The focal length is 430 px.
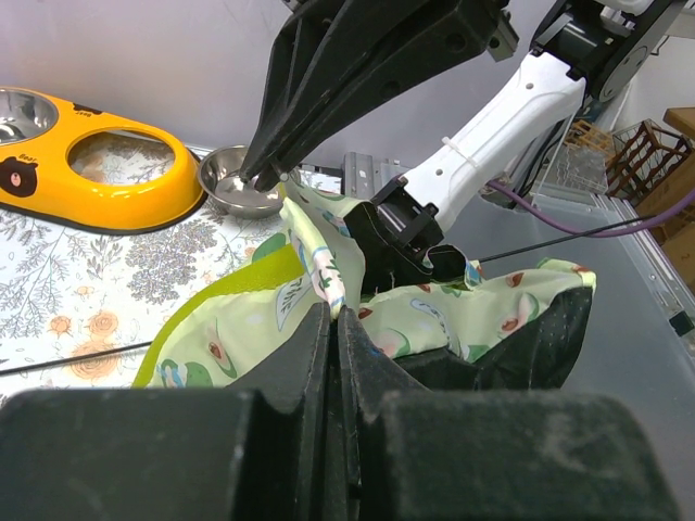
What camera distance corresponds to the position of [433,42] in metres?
0.163

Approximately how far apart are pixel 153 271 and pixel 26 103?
340 millimetres

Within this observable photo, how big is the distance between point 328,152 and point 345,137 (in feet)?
0.132

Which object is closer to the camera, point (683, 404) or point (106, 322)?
point (106, 322)

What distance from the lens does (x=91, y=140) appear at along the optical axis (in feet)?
1.924

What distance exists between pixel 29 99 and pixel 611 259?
93.2 cm

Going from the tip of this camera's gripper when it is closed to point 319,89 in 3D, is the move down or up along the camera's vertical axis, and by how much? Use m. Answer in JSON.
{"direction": "up", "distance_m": 0.092}

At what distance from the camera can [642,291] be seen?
0.673 meters

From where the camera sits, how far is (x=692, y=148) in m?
1.985

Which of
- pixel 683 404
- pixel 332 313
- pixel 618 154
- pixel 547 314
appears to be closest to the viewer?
pixel 332 313

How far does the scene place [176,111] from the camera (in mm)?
653

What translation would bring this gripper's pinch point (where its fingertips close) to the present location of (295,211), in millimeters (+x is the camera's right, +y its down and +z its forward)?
(-15, -39, 17)

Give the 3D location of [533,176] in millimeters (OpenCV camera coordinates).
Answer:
(330, -149, 718)

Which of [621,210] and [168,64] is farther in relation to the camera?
[621,210]

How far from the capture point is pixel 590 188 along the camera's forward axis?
82.35 inches

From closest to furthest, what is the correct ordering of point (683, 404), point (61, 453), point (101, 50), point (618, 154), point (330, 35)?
point (61, 453) → point (330, 35) → point (683, 404) → point (101, 50) → point (618, 154)

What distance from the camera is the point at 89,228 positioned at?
51.2cm

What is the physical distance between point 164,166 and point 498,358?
20.83 inches

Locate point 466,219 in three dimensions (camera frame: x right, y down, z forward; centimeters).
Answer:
(20.7, -7.2, 69.1)

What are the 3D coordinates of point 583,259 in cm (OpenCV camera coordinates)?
(40.3, -0.7, 69.5)

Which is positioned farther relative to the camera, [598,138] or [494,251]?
[598,138]

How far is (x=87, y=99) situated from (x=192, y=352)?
23.97 inches

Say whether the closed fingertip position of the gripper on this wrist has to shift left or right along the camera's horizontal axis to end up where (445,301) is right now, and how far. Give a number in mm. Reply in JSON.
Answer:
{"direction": "right", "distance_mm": 78}

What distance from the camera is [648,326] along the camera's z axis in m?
0.622

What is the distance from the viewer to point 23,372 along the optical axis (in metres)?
0.385

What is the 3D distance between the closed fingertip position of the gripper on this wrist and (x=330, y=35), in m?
0.109

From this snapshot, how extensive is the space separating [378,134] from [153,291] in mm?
441
